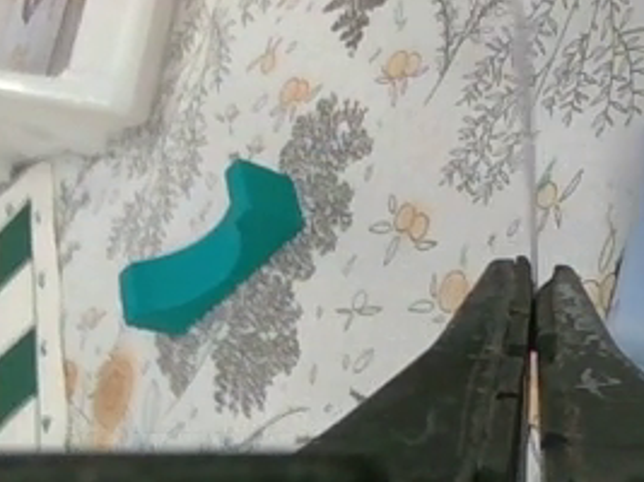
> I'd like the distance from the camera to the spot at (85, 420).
Around 460 millimetres.
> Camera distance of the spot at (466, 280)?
Around 318 millimetres.
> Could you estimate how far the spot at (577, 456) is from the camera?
Around 78 millimetres.
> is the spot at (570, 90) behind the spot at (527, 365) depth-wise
Yes.
